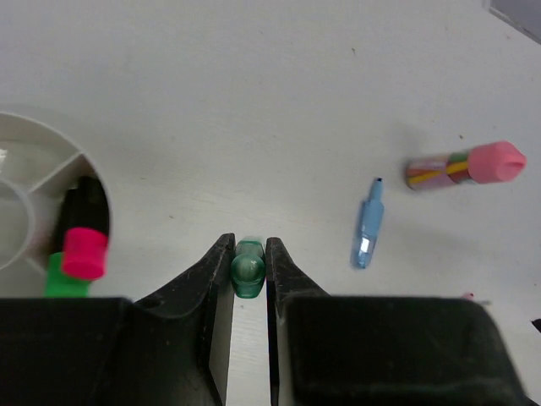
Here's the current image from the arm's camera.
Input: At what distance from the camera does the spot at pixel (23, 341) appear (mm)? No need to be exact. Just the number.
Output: 32
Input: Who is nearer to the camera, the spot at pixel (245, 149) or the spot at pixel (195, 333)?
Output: spot at pixel (195, 333)
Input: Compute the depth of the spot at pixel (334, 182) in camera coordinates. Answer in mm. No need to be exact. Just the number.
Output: 405
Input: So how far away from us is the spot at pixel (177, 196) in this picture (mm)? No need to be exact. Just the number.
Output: 342
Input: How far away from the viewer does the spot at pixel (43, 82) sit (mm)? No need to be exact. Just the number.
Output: 306
